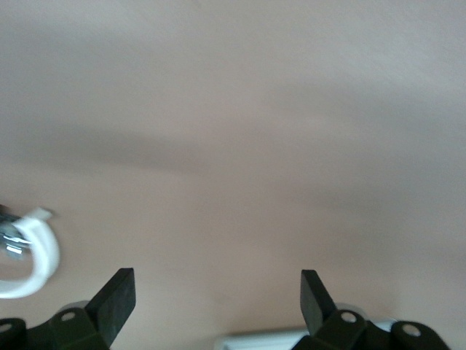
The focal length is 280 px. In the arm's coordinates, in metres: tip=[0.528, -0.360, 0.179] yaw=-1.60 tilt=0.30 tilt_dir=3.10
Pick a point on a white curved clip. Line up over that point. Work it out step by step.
White curved clip: at (33, 226)
Going straight down, the gripper lands at: (226, 170)
Error right in the image ≈ -0.245 m
Error up in the image ≈ -0.066 m
Image right, in the arm's axes = (cos(yaw), sin(yaw)) = (cos(-1.60), sin(-1.60)) = (-0.029, -1.000)
Image up, in the arm's axes = (-sin(yaw), cos(yaw)) = (1.000, -0.029)
Move = error right × image right + error up × image up = -0.245 × (-0.029, -1.000) + (-0.066) × (1.000, -0.029) = (-0.059, 0.247) m
New position = tip + move = (0.528, -0.360) + (-0.059, 0.247) = (0.469, -0.113) m
Length of the move = √((-0.059)² + 0.247²) = 0.254 m
Lined up to begin with (within 0.02 m)? 0.254 ≥ 0.02, so no
